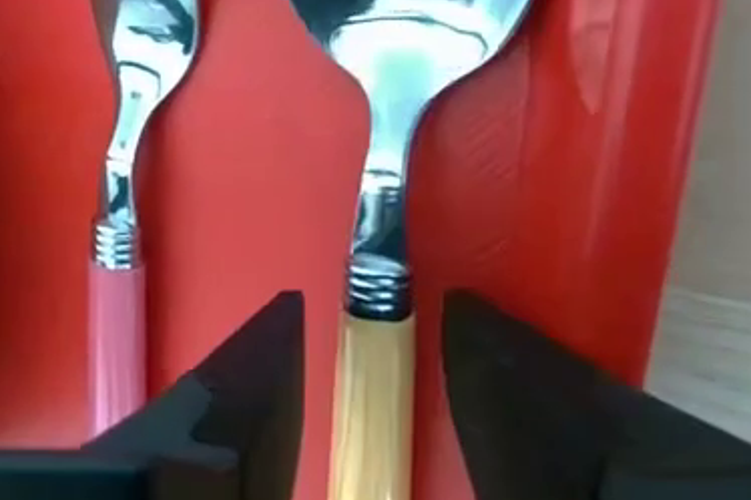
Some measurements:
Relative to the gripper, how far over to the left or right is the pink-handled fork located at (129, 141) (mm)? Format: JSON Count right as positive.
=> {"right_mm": -46}
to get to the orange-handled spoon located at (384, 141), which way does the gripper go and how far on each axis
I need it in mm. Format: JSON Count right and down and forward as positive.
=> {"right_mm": 2, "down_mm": -29, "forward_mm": 3}
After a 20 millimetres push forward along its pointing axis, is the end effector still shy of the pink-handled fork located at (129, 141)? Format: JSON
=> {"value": true}
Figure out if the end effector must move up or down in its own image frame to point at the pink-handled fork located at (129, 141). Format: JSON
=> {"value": "up"}
